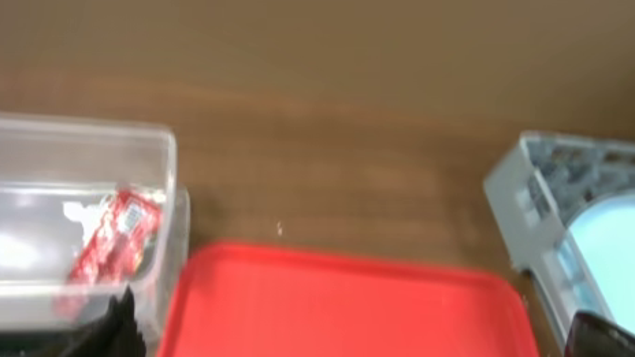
The estimated depth of the spot at pixel (496, 331) from the camera is 20.2 inches.
Looking at the spot at pixel (7, 219) and the spot at pixel (177, 141), the one further back is the spot at pixel (177, 141).
From where the picture was taken, the spot at pixel (533, 43) is about 26.0 inches away.
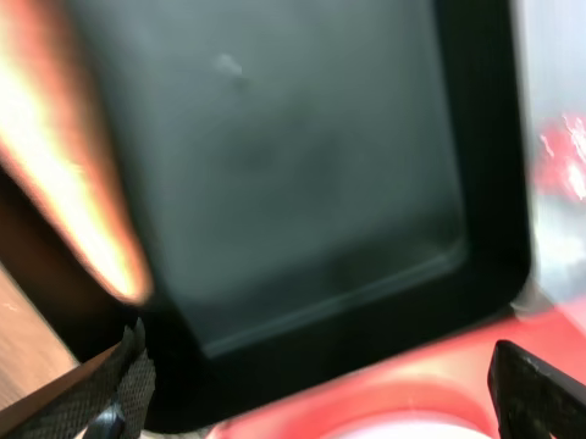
The estimated depth of the spot at pixel (44, 139) from the camera is 5.6 inches.
Looking at the spot at pixel (366, 178) and the spot at pixel (40, 135), the one further back is the spot at pixel (366, 178).
From where the picture was taken, the spot at pixel (150, 42) is about 6.0 inches away.
